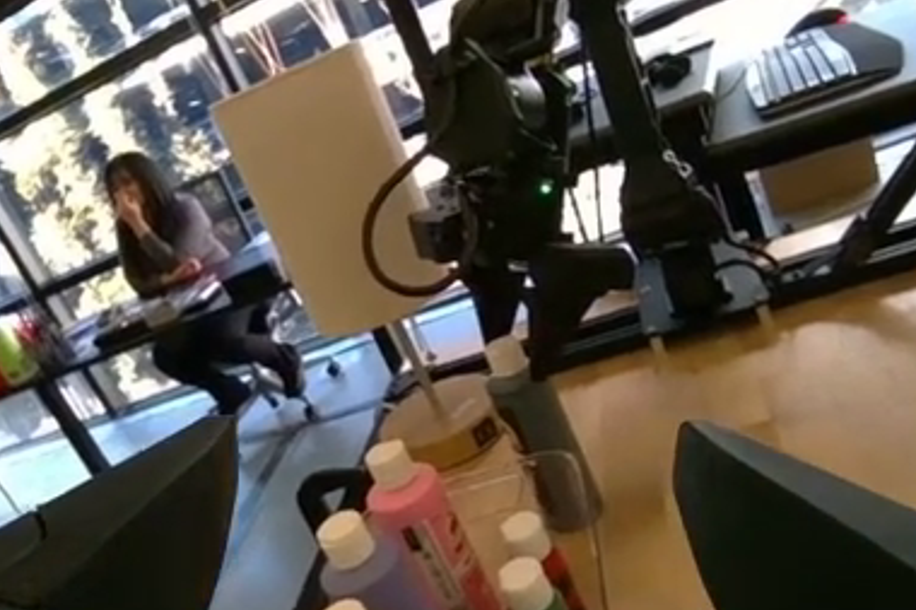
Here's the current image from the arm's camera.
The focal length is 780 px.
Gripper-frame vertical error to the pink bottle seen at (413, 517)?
23.4cm down
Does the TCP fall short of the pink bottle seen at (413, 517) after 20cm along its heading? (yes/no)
yes
